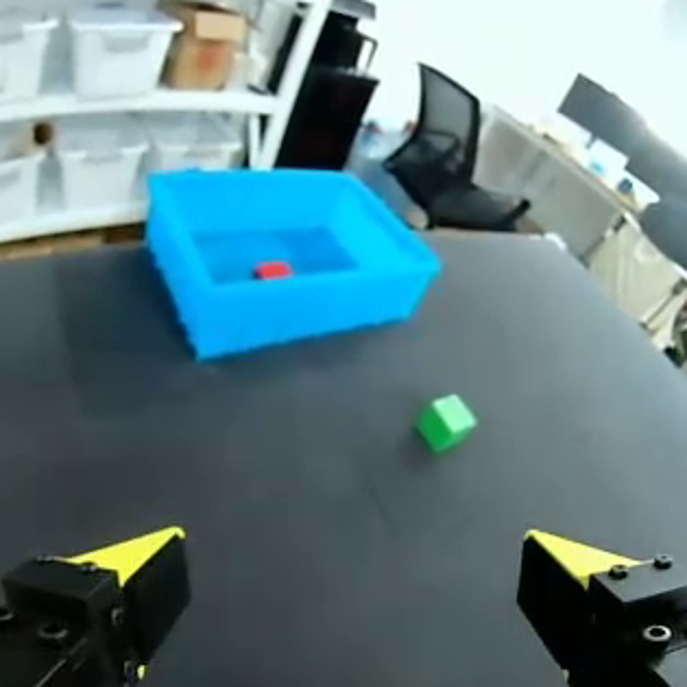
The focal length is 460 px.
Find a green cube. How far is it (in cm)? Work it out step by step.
Pixel: (448, 422)
Endpoints: (423, 437), (468, 407)
Span in pixels = sqrt((468 - 423)^2 + (437 - 407)^2) = 54 px
Actual span ≈ 4.3 cm
Distance = focal length * actual span / span in pixels = 460 * 4.3 / 54 = 36.6 cm
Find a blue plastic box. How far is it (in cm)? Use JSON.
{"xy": [278, 210], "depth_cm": 45.5}
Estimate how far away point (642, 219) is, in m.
1.690
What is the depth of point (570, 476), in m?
0.396
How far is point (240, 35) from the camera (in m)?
1.061
